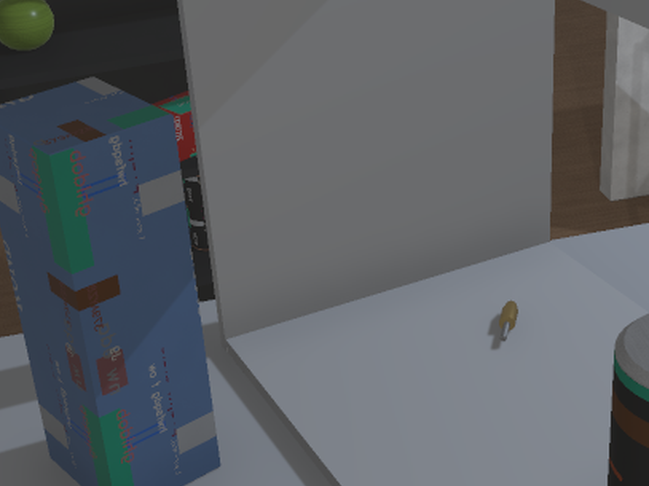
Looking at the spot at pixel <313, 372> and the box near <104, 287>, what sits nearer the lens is the box near <104, 287>.
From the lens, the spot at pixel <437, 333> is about 781 millimetres away.
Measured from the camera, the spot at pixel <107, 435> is 637 millimetres away.
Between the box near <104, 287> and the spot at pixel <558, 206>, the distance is 2354 millimetres.
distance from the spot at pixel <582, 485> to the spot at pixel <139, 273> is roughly 249 millimetres
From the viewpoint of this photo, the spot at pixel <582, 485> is 643 millimetres away.
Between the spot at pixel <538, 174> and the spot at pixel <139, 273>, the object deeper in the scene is the spot at pixel <538, 174>.
